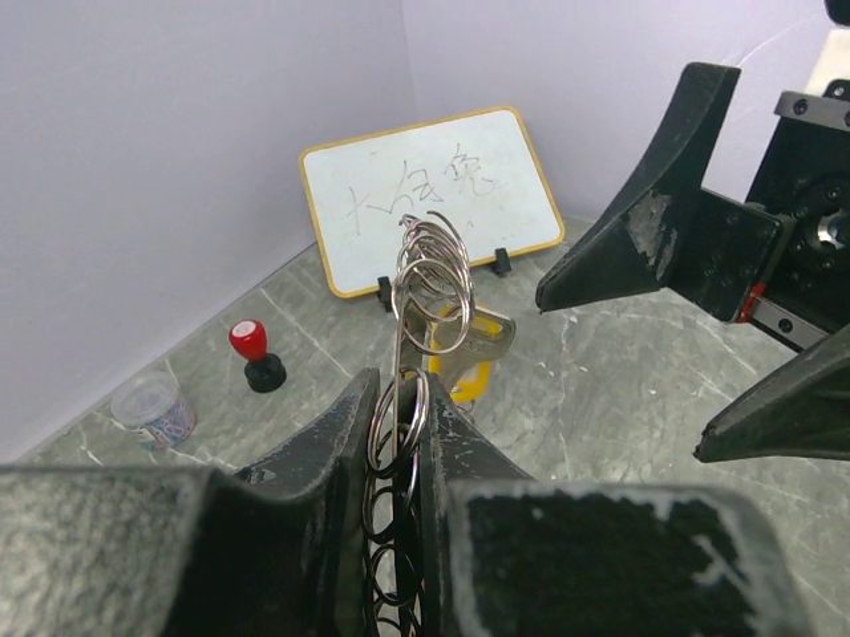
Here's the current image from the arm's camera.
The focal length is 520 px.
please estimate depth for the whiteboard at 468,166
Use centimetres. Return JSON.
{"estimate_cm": 67.1}
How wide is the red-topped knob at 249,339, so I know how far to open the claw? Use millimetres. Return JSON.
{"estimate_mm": 34}
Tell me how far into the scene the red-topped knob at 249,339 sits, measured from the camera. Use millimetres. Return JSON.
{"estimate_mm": 509}
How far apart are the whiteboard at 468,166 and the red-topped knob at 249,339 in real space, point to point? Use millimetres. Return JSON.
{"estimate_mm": 355}
